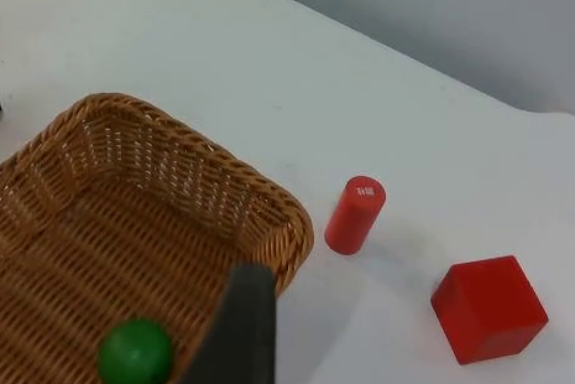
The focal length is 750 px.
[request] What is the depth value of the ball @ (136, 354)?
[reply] approx. 434 millimetres
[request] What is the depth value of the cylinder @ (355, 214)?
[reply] approx. 530 millimetres
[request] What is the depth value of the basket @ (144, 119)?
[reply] approx. 540 millimetres
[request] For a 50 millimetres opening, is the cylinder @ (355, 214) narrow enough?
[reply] yes
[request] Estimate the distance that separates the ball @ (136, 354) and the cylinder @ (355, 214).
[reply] approx. 184 millimetres
